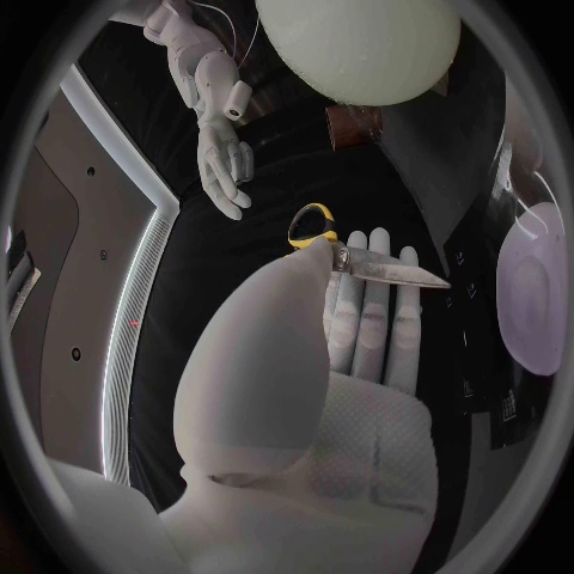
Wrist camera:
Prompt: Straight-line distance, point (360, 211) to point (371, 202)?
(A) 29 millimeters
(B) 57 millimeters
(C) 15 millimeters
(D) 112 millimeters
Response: B

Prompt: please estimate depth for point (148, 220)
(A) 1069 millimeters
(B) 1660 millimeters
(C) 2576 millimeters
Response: A

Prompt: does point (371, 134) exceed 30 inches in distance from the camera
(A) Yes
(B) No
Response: B

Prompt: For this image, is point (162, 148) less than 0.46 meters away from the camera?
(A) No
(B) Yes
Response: A

